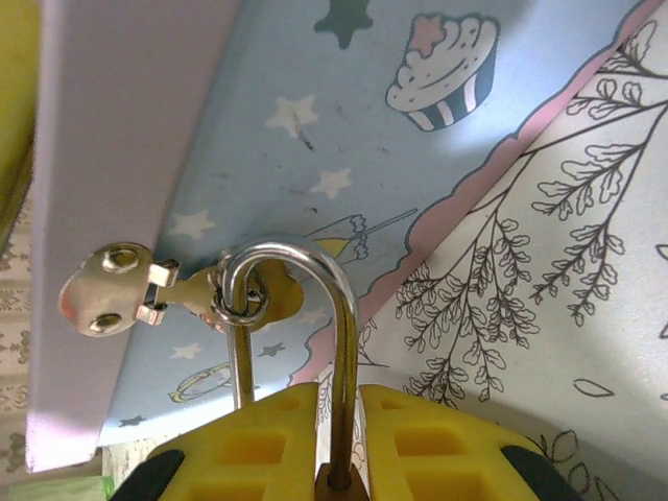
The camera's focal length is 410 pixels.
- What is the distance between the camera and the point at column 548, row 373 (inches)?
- Roughly 2.8 inches.
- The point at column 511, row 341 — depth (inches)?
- Approximately 3.0 inches.
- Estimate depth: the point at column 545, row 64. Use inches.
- Looks like 2.5 inches.
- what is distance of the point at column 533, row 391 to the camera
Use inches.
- About 2.9 inches.
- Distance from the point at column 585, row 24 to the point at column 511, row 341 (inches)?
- About 2.1 inches, straight-line.
